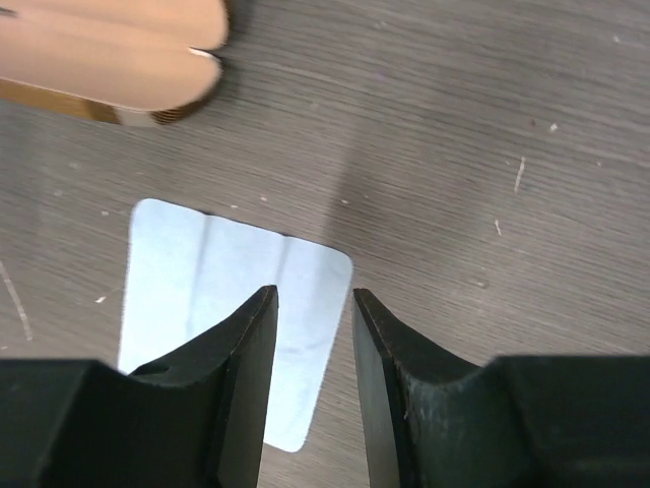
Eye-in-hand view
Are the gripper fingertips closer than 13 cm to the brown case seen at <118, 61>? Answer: no
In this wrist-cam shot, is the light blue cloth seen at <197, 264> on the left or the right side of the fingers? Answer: left
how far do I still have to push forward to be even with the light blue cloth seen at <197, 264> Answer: 6.3 cm
